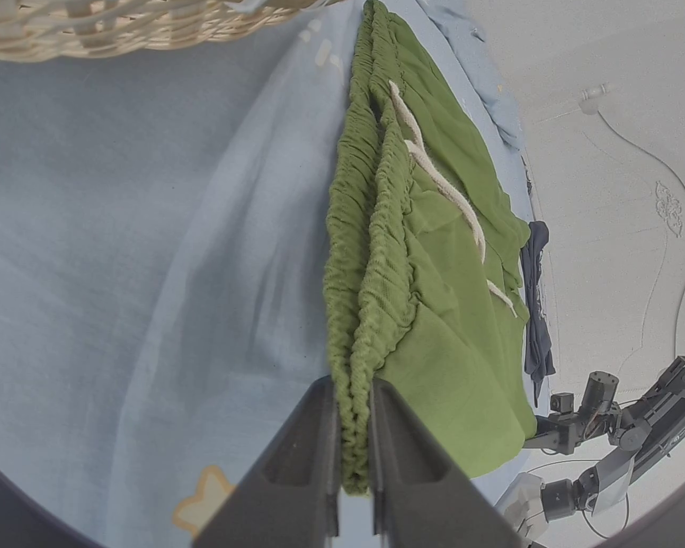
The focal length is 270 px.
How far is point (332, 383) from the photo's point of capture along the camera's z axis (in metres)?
0.087

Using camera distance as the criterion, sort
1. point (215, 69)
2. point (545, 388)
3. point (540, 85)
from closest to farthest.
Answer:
1. point (215, 69)
2. point (545, 388)
3. point (540, 85)

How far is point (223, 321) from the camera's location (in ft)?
0.307

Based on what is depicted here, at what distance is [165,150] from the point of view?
8.0 centimetres

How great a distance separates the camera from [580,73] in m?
0.943

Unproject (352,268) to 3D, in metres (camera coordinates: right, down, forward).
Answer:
(0.004, -0.002, 0.110)

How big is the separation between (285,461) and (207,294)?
5.8 centimetres

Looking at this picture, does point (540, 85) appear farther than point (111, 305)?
Yes

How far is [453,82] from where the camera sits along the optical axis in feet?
1.344

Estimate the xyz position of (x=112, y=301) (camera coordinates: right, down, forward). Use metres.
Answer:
(-0.067, 0.010, 0.067)

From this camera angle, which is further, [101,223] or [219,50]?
[219,50]

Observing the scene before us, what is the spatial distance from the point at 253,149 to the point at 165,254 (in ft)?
0.188

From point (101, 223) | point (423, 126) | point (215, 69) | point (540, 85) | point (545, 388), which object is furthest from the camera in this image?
point (540, 85)

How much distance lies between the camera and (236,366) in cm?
9.5

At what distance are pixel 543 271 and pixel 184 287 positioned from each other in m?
1.163

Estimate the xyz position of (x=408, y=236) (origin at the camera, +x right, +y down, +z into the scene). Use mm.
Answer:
(32, -18, 131)

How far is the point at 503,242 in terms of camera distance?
28.0cm

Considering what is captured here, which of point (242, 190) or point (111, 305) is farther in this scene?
point (242, 190)

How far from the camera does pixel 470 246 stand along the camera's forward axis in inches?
7.19

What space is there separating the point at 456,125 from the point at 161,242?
24.1cm

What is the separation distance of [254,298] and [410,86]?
0.649ft

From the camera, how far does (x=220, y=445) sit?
0.086 m

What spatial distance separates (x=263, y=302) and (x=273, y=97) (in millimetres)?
96
